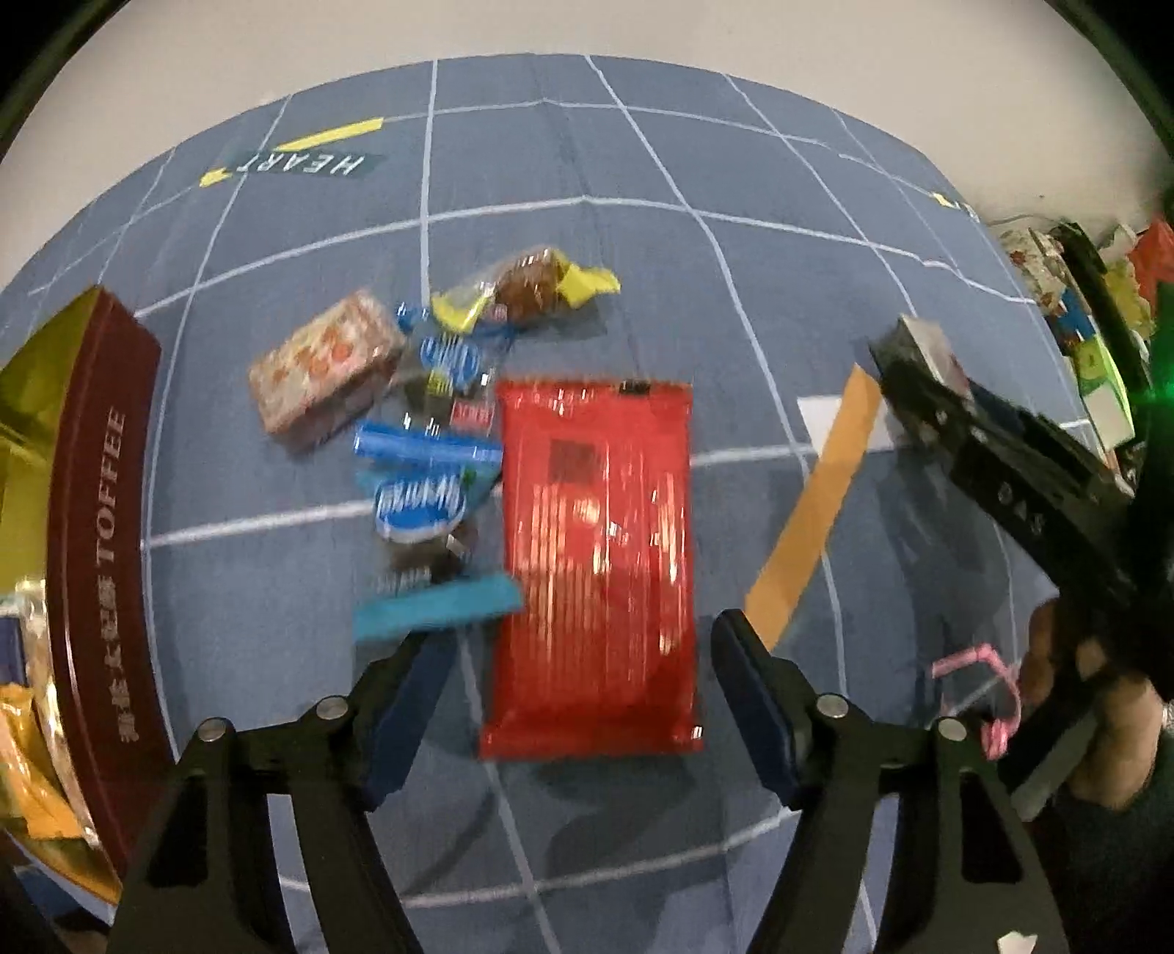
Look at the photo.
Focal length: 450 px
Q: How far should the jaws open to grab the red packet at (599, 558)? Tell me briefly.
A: Something like 2.1 inches.
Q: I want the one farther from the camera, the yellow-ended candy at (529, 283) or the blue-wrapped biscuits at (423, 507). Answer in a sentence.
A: The yellow-ended candy, it's more distant.
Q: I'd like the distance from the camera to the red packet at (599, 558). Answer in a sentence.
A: It's roughly 4.7 inches from the lens.
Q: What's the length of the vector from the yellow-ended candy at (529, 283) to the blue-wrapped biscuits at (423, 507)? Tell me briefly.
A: Approximately 3.1 inches.
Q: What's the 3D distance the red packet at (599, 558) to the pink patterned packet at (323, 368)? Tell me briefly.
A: Approximately 3.9 inches.
